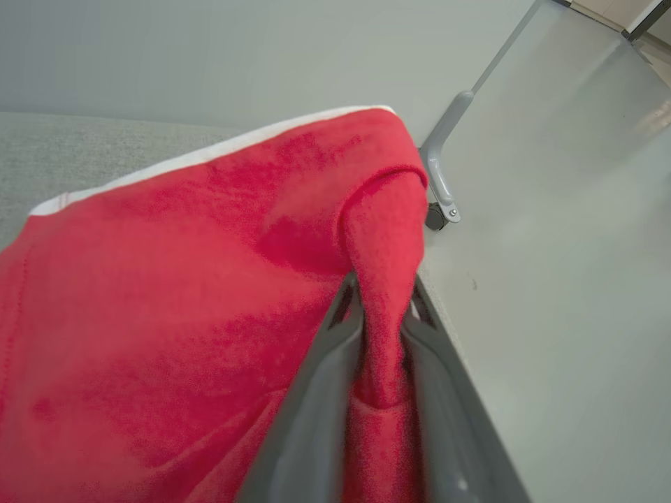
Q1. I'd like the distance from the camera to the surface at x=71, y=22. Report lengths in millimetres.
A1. 417 millimetres

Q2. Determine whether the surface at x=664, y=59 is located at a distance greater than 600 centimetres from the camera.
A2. No

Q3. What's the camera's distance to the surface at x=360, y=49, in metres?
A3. 0.540 metres

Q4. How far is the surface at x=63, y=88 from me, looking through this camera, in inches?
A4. 19.0 inches

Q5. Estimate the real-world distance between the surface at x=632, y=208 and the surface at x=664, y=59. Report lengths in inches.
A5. 116.8 inches

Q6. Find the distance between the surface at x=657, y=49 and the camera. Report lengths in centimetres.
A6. 289.2 centimetres

